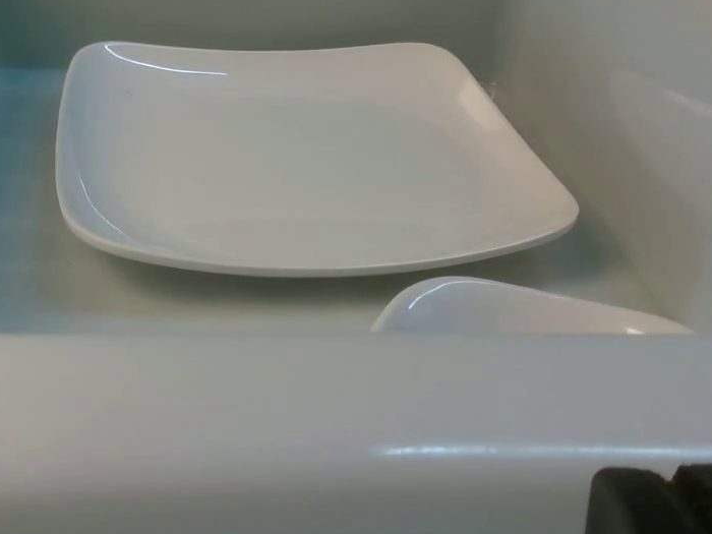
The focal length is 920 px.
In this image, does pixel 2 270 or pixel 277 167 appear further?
pixel 277 167

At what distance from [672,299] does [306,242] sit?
0.165 metres

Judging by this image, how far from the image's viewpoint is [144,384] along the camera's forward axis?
0.389 feet

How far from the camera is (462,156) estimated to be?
1.727 ft

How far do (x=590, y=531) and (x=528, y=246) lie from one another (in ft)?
1.082

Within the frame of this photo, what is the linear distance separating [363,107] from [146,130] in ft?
0.442

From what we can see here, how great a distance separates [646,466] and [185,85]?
1.592ft

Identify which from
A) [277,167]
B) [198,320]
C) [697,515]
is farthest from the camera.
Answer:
[277,167]

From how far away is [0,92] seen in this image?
0.538m

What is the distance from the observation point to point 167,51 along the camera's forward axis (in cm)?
57.5

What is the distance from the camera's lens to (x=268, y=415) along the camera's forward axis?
11.6 cm

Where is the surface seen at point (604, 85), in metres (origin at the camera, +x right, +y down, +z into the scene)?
(0.126, -0.092, 0.481)

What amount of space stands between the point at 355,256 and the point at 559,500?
12.27 inches

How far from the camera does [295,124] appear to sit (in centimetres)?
53.9

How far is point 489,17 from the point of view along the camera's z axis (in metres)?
0.593

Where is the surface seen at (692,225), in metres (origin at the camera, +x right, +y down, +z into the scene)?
(0.142, -0.017, 0.400)

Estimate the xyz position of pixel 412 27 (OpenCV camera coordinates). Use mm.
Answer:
(35, -151, 591)

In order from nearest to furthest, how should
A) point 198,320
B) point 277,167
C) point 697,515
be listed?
point 697,515 → point 198,320 → point 277,167

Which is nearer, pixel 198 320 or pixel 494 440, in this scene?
pixel 494 440

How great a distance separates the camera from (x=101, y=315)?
14.52 inches

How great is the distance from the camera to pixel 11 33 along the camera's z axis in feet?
1.845

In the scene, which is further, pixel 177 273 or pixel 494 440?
pixel 177 273
